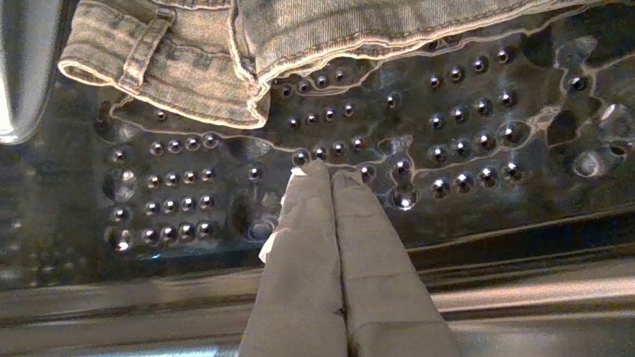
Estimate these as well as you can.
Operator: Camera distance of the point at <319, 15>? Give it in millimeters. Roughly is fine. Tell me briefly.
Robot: 164 millimeters from the camera.
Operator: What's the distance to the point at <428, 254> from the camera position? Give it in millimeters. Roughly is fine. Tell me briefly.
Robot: It's 208 millimeters away.
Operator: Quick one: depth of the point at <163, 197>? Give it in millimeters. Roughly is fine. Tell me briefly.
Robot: Approximately 255 millimeters.
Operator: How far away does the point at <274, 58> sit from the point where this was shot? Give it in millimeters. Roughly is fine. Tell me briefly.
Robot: Close to 167 millimeters.
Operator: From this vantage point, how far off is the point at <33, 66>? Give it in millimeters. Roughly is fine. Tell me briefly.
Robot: Close to 257 millimeters.
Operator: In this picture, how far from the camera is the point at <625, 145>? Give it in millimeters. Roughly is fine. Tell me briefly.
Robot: Somewhere near 187 millimeters.
